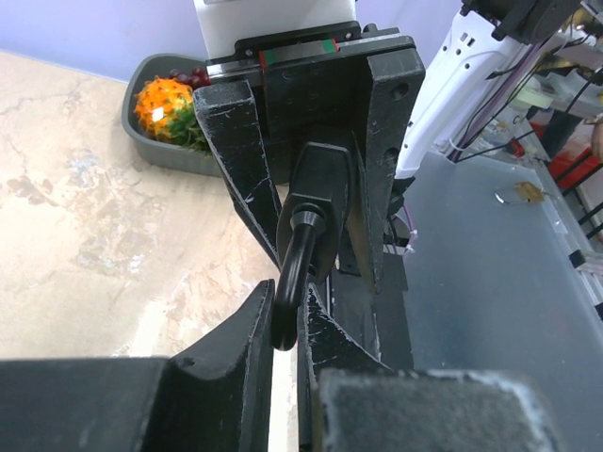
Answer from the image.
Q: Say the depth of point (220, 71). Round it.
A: 14 cm.
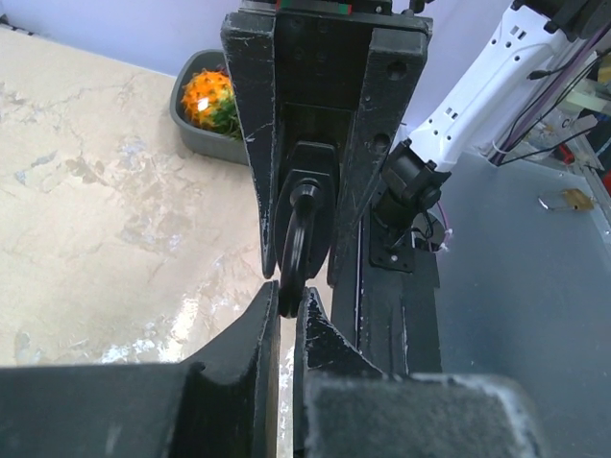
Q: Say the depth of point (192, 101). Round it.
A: 59 cm.
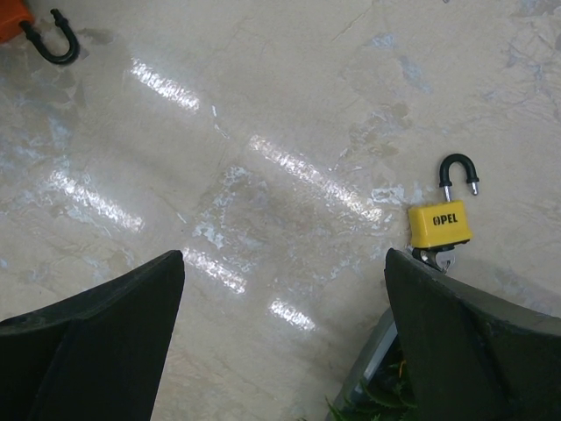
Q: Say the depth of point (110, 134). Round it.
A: 30 cm.
